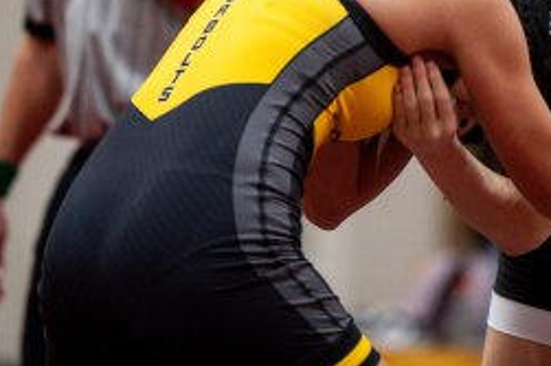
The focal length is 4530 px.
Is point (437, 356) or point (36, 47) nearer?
point (36, 47)

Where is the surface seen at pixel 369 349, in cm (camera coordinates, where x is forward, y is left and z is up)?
(556, -12, -20)

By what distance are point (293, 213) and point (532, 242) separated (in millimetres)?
788

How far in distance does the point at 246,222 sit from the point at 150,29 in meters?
2.64

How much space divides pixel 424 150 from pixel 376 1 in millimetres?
325

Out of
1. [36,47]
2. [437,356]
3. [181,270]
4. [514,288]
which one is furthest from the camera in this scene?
[437,356]

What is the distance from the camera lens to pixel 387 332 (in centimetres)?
1759

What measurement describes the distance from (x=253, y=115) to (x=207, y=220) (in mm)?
164

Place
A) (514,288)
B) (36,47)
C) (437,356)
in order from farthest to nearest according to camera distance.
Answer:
(437,356) → (36,47) → (514,288)

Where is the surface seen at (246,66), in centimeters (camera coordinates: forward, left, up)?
(560, 4, 14)

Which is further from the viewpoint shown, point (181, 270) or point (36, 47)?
point (36, 47)

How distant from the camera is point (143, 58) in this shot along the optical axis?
26.6 feet

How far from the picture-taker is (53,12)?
27.7 feet

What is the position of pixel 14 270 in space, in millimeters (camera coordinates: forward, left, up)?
(19608, 1127, -378)

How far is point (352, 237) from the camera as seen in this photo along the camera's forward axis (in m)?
20.8

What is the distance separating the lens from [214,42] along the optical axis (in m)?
5.72

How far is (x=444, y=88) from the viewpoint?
573 cm

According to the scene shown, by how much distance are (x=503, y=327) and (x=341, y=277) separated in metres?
13.6

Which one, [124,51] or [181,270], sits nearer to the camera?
[181,270]

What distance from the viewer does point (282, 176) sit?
555cm

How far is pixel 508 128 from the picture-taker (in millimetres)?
5752

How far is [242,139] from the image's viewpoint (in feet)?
18.1

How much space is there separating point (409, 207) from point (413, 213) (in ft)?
0.24
